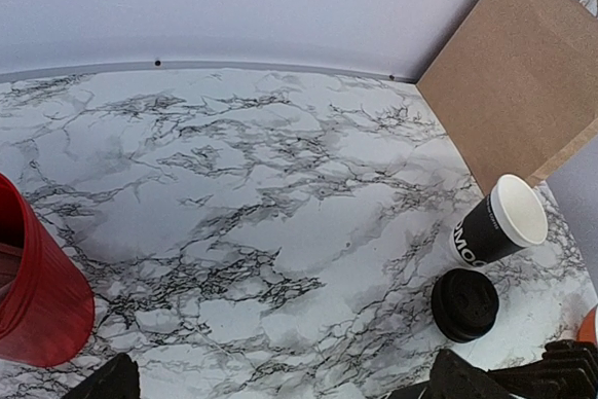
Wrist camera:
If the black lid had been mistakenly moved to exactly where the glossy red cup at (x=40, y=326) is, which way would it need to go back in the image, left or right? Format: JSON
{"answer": "right"}
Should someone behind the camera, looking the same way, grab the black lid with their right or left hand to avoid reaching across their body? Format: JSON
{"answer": "right"}
